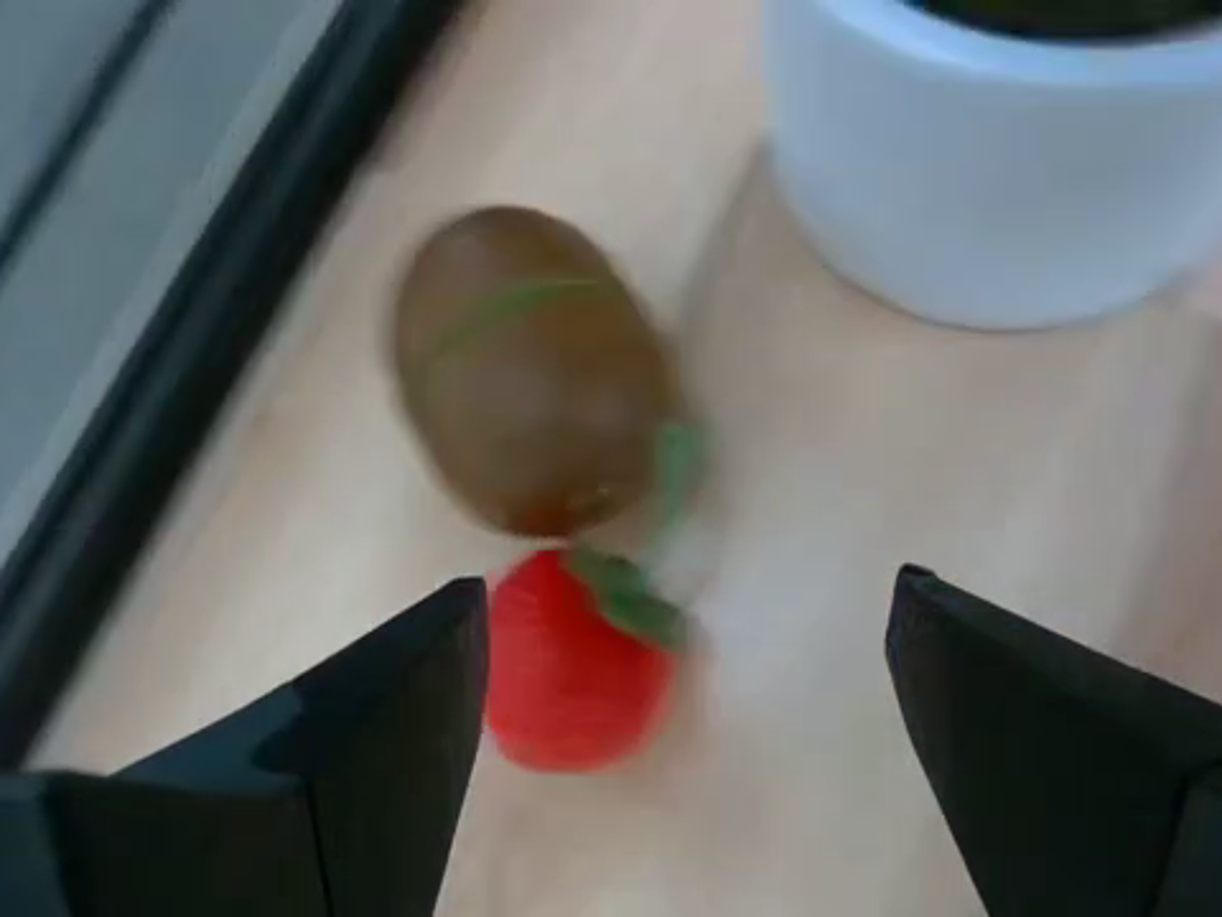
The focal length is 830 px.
The real-world width of the brown kiwi is close to 1.8 inches.
The distance from the camera to the red strawberry comes out to 5.5 inches.
The brown kiwi lies at roughly 5.5 inches from the camera.
